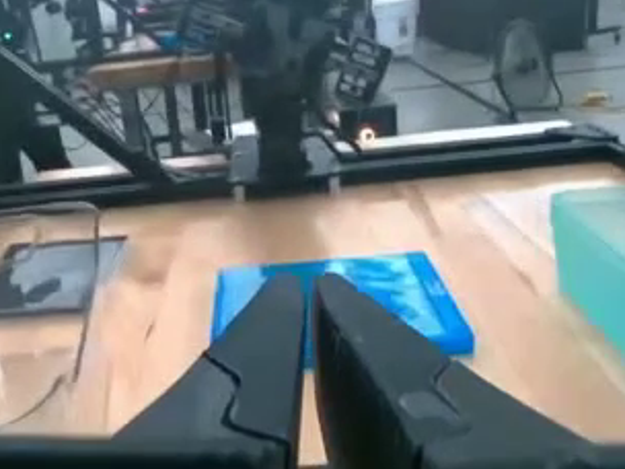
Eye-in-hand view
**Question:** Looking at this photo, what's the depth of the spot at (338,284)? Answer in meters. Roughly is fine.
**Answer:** about 0.10 m

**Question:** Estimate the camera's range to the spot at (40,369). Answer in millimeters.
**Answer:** about 449 mm

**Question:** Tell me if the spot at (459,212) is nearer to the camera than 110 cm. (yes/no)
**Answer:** yes

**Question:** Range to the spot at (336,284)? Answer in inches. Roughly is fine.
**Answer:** about 4 in

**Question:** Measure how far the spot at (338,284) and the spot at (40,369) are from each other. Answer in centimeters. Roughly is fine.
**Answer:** about 41 cm

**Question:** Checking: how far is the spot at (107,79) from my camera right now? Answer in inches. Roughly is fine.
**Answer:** about 76 in

